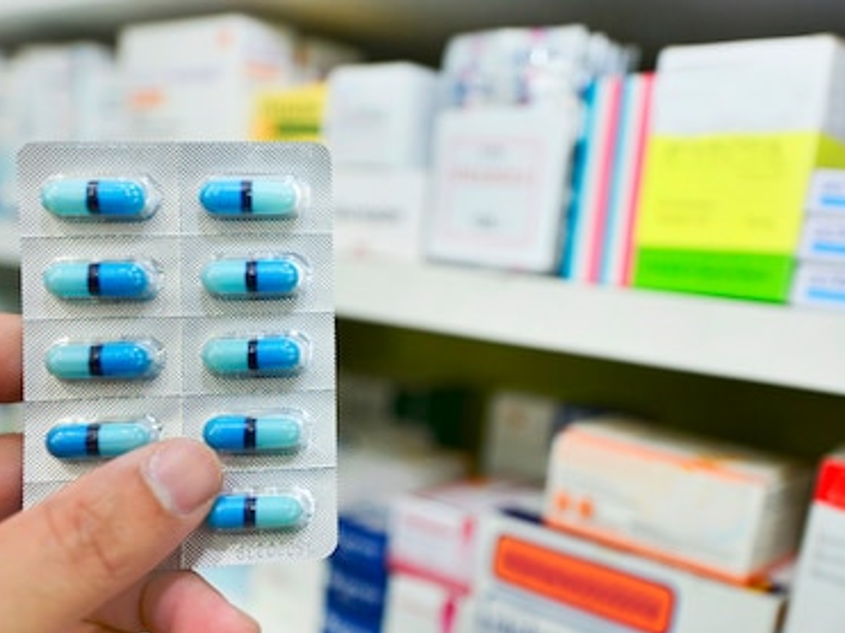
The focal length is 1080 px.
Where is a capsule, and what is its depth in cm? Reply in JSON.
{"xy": [99, 199], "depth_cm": 23.7}
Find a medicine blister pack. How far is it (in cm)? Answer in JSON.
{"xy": [183, 326], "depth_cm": 24.9}
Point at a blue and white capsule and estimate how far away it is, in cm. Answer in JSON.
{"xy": [103, 281], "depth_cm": 24.0}
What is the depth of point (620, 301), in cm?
31.5
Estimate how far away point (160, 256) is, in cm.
24.7
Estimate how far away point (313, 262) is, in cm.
24.7
